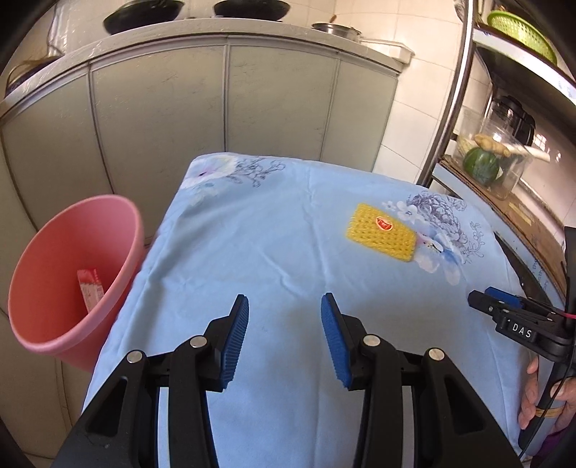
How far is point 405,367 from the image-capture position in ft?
0.216

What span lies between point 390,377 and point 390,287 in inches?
5.95

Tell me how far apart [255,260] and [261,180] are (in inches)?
4.88

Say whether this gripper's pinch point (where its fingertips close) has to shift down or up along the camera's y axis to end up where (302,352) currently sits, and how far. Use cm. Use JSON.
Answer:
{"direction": "down", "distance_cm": 4.1}

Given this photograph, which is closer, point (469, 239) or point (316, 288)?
point (316, 288)

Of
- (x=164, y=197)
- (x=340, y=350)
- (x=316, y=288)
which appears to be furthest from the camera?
(x=164, y=197)

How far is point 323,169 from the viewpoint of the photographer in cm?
30.9

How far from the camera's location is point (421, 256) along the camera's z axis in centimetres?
22.9

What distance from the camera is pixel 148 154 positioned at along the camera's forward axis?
53.2 cm

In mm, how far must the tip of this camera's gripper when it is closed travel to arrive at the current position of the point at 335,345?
48

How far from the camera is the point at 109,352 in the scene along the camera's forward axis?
10.8 centimetres

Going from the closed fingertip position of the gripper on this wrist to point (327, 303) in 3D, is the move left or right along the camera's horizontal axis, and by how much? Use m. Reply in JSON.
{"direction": "right", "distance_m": 0.021}

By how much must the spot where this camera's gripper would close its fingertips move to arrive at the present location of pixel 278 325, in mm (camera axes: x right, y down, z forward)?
(-6, 25, 26)

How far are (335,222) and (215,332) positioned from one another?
0.193m

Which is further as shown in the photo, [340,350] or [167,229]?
[167,229]

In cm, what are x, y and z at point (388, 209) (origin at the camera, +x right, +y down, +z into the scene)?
(14.0, -4.8, 28.2)

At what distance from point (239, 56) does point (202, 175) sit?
480 mm

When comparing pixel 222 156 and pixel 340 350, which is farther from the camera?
pixel 222 156

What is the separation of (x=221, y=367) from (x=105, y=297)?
135mm

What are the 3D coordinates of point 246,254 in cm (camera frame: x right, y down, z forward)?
(-3.7, 0.9, 20.0)

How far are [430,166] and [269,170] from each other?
0.423 metres

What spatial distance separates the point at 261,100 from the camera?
1.940 ft

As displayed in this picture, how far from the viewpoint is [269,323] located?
0.157m

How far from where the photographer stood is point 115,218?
23.5 cm

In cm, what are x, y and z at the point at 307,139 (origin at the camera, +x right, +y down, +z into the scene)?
(7.7, -40.3, 78.0)

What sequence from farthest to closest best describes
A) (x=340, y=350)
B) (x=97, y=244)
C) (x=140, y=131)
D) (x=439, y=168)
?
(x=140, y=131)
(x=439, y=168)
(x=97, y=244)
(x=340, y=350)

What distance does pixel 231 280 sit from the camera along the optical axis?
178 mm
